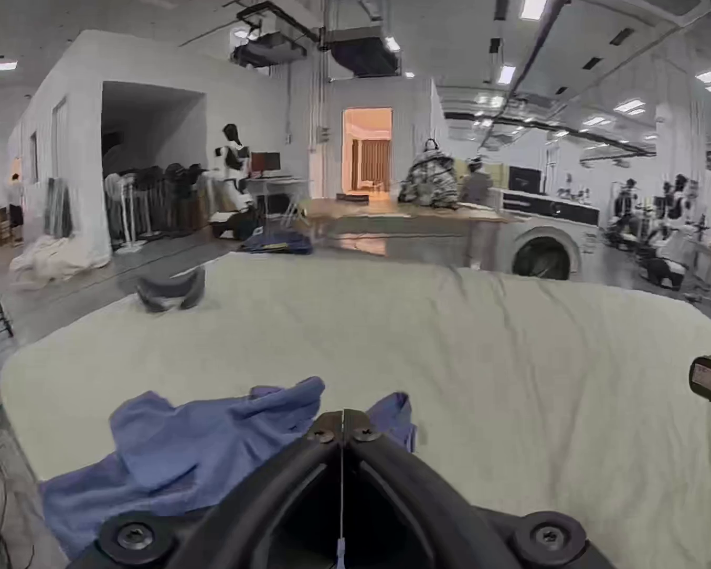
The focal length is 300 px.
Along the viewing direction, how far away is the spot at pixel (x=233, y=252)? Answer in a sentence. The camera is 102.1 centimeters from the spot at pixel (x=233, y=252).
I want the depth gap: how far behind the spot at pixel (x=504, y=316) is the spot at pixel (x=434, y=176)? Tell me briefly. Close to 63.9 centimeters.
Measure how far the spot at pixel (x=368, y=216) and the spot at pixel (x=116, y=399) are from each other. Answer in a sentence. The distance is about 96.4 centimeters.
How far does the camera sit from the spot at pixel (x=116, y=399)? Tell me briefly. About 33.3 centimeters.
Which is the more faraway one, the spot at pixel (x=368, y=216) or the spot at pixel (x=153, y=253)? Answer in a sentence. The more distant is the spot at pixel (x=153, y=253).
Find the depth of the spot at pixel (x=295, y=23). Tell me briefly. Maybe 359.7 centimeters.
